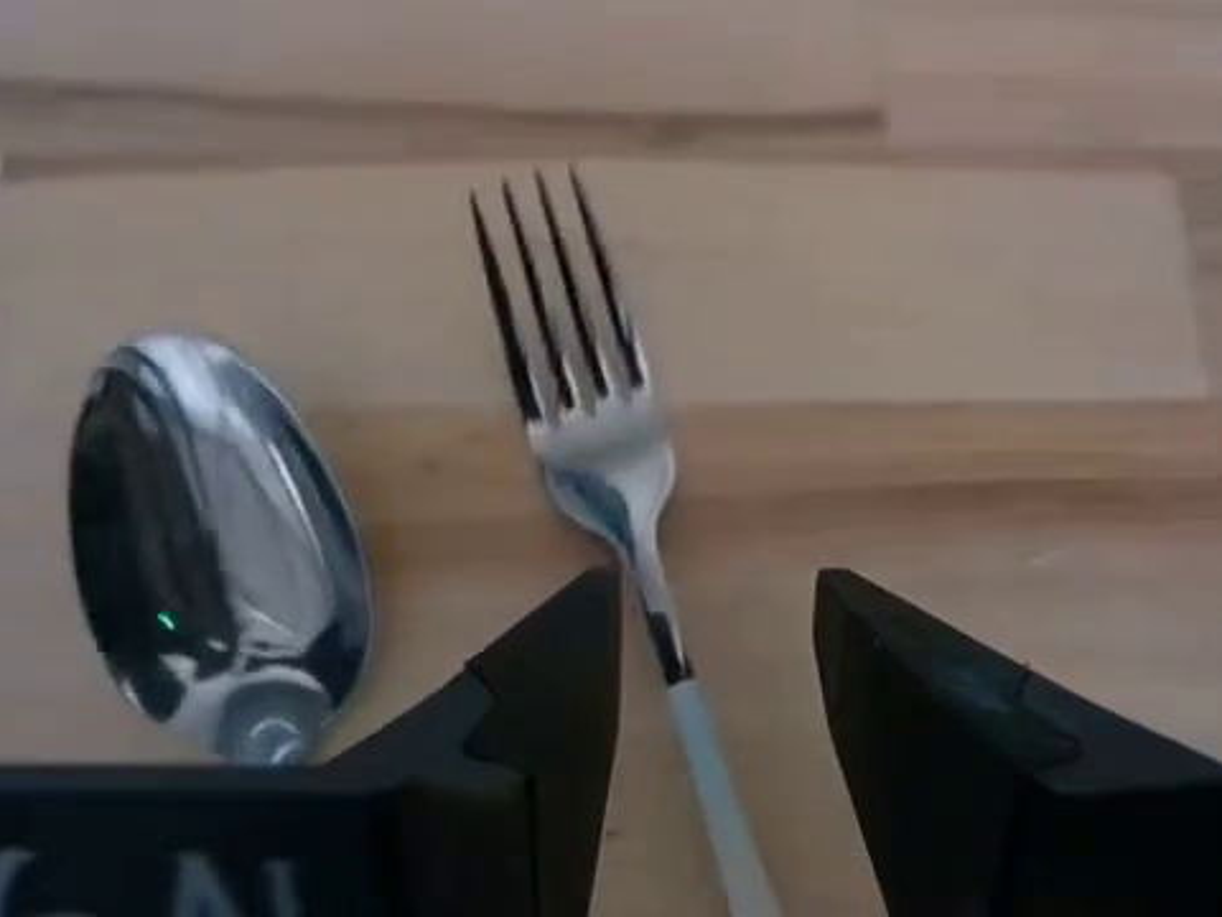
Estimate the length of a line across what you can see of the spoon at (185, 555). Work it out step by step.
Actual span ≈ 3.9 cm
Edges: (74, 574), (355, 527)
Span in the image = sqrt((355 - 74)^2 + (574 - 527)^2) = 285 px
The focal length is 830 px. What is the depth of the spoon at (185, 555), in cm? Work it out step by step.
Depth = focal length * actual span / span in the image = 830 * 3.9 / 285 = 11.4 cm
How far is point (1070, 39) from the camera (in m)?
0.14
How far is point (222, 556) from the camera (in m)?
0.11
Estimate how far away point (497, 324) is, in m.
0.13
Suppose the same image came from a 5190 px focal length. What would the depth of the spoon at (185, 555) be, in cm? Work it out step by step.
Depth = focal length * actual span / span in the image = 5190 * 3.9 / 285 = 71.0 cm
